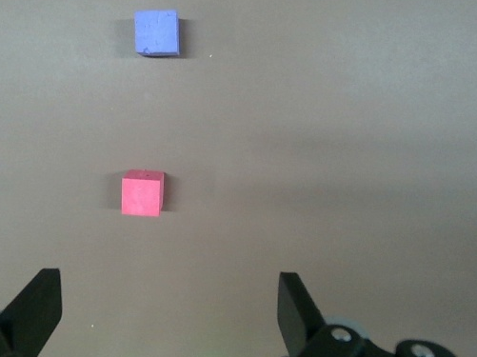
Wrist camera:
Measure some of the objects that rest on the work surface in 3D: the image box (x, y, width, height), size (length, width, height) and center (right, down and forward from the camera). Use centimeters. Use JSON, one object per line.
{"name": "pink cube", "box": [122, 169, 43, 47], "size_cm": [6.8, 6.4, 6.2], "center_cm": [-15.1, 1.8, 59.2]}

